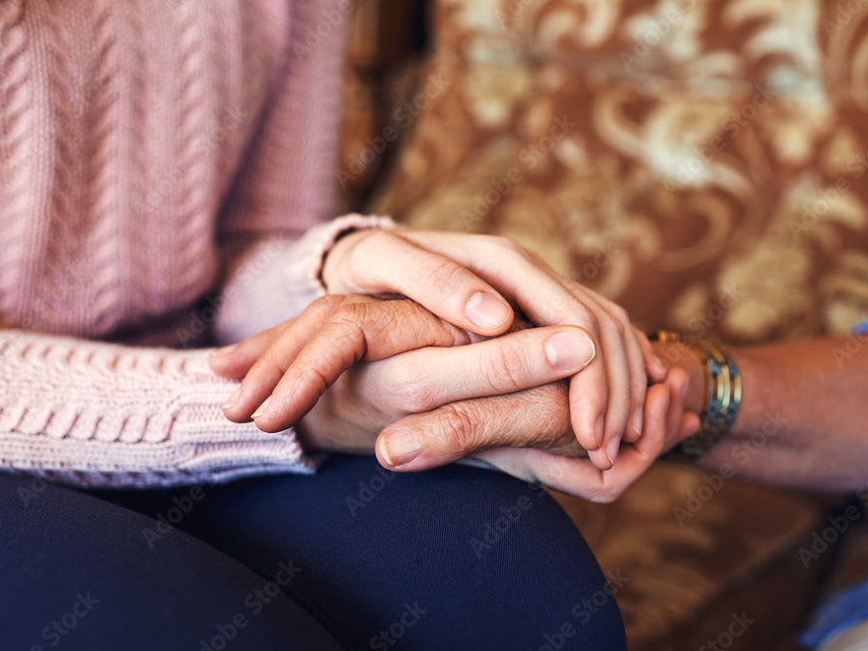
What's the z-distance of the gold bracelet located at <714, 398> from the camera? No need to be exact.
about 19 in
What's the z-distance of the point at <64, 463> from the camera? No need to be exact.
about 16 in
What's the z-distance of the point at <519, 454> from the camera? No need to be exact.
about 17 in
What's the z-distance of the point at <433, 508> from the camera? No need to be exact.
about 16 in
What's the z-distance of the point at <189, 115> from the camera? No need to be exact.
about 20 in
